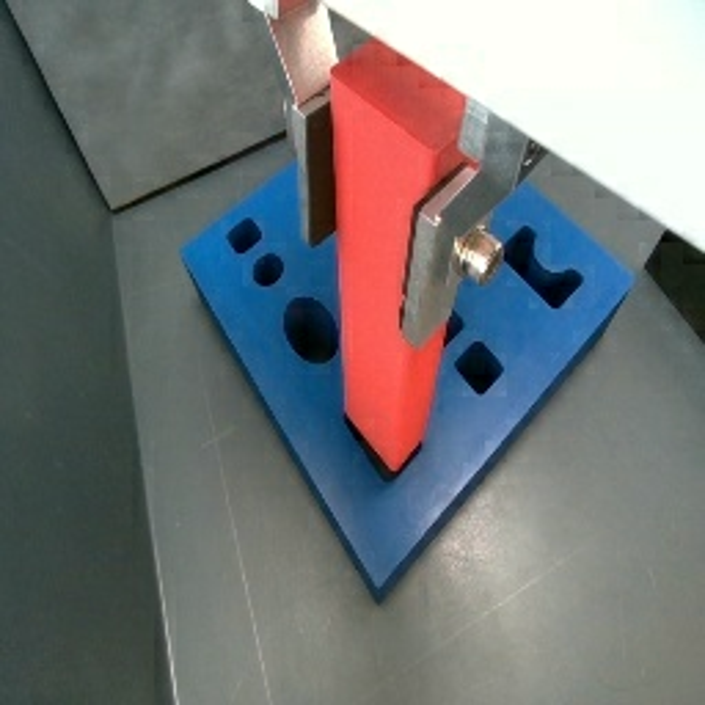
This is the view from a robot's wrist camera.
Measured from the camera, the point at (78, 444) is 263 millimeters away.
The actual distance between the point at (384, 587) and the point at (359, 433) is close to 65 millimeters.
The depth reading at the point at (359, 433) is 254 millimeters.
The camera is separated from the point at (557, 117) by 69 millimeters.
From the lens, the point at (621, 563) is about 264 millimeters away.
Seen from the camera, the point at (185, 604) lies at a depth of 271 millimeters.
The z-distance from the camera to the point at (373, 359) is 188 millimeters.
